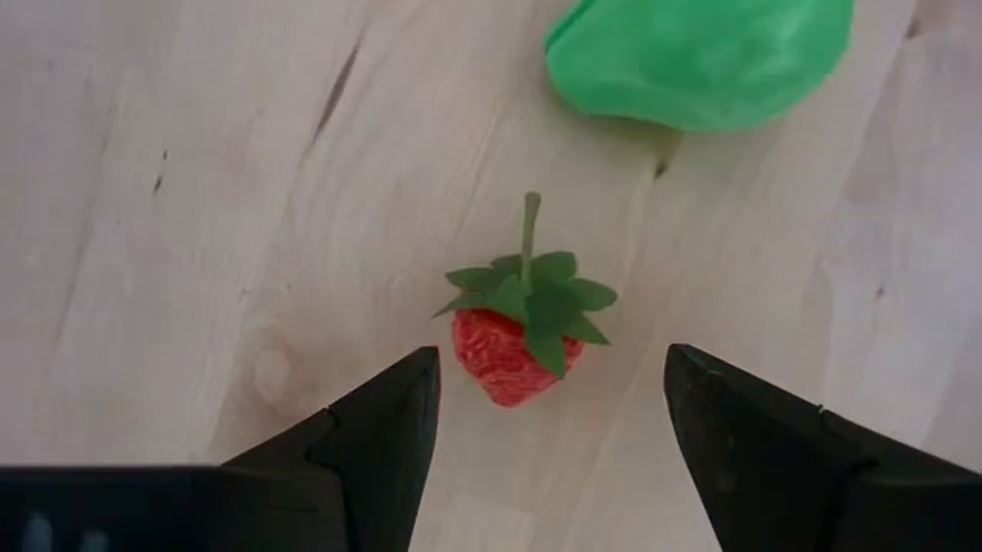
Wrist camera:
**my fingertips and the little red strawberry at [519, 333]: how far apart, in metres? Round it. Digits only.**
0.01

